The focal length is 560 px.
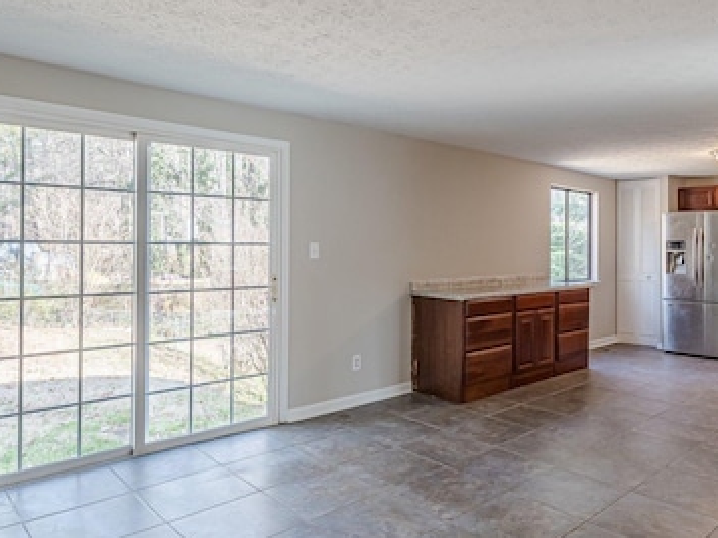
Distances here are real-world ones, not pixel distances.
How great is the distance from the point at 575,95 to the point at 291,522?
299 cm

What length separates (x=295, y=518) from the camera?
289 cm

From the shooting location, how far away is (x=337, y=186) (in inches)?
184

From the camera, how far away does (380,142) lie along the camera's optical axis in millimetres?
4920

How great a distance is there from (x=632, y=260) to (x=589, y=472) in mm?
4999

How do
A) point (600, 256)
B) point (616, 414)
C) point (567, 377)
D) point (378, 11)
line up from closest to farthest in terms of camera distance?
point (378, 11) < point (616, 414) < point (567, 377) < point (600, 256)

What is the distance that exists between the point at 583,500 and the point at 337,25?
268cm

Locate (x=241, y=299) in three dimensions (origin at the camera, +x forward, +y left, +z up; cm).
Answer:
(430, 81, -21)

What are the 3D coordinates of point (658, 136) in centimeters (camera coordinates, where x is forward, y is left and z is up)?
(452, -262, 116)

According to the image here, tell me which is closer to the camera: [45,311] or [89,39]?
[89,39]

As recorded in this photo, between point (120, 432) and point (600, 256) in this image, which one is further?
point (600, 256)

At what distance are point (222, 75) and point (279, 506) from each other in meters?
2.45

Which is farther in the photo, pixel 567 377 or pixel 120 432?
pixel 567 377

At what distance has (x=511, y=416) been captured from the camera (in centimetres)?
436

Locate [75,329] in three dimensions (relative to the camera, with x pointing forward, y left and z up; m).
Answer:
(3.72, 1.63, -0.35)

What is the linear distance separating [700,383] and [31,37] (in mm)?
5798

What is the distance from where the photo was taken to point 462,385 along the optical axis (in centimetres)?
473

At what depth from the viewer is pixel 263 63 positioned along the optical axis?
10.6 feet

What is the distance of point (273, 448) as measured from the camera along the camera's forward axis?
393cm

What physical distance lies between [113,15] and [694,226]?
6.36 metres

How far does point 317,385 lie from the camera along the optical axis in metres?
4.63

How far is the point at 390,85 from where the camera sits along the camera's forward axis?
3.52 metres

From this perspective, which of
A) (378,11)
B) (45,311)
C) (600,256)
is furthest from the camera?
(600,256)
